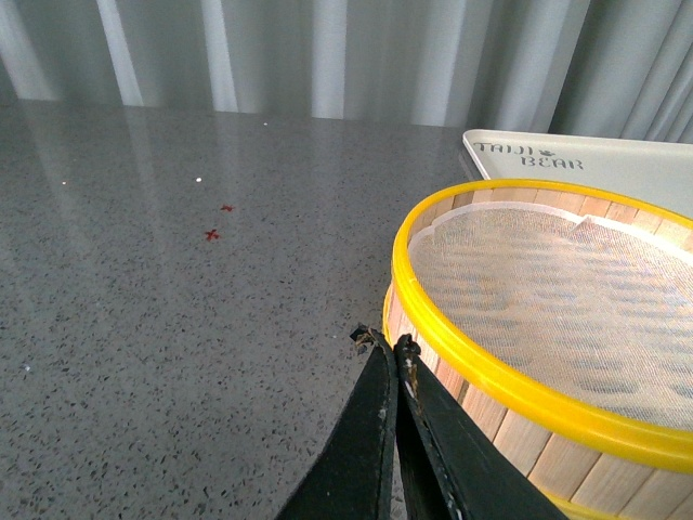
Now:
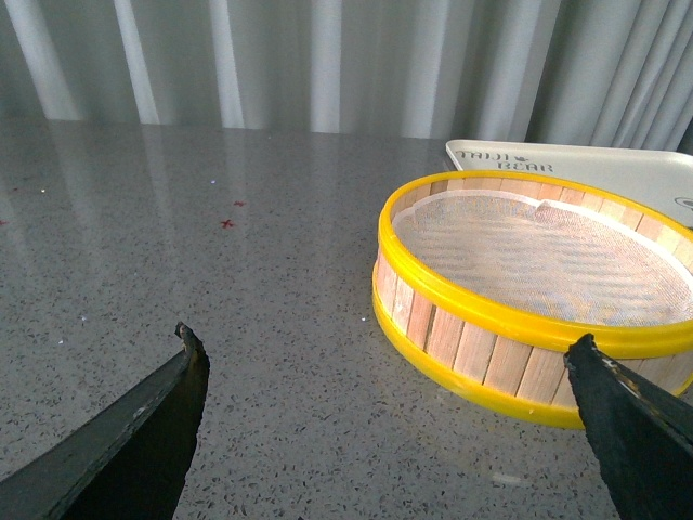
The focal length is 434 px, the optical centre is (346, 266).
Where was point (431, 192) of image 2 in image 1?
[454, 206]
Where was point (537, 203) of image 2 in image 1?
[578, 219]
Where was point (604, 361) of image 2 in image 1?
on the gripper
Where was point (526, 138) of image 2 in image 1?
[551, 125]
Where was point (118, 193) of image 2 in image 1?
[89, 193]
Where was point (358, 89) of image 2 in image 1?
[365, 70]
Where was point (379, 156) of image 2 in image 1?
[387, 148]
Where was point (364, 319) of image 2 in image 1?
hidden
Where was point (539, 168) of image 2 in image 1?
[568, 165]
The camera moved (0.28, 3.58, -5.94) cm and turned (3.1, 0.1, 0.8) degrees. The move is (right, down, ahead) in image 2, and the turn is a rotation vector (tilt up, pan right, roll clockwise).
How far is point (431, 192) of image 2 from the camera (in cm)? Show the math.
Match in image 1: (454, 206)
Lens distortion: small
Without the rotation = (454, 206) rotated by (-3.1, -0.1, -0.8) degrees = (452, 228)
Parallax in y = 228 − 192 = 36 px
Pixels from centre = 228 − 266 = -38 px
Depth = (focal length × move down − pixels from centre × move ahead) ÷ parallax = (434 × 3.58 − (-38) × (-5.94)) ÷ 36 = (1553.72 − 225.72) ÷ 36 = 1328 ÷ 36 = 36.9 cm
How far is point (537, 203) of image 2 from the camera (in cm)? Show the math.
Match in image 1: (578, 219)
Lens distortion: small
Without the rotation = (578, 219) rotated by (-3.1, -0.1, -0.8) degrees = (575, 239)
Parallax in x = 575 − 537 = 38 px
Pixels from centre = 575 − 346 = 229 px
Depth = (focal length × move right − pixels from centre × move ahead) ÷ parallax = (434 × 0.28 − 229 × (-5.94)) ÷ 38 = (121.52 − (-1360.26)) ÷ 38 = 1481.78 ÷ 38 = 39.0 cm
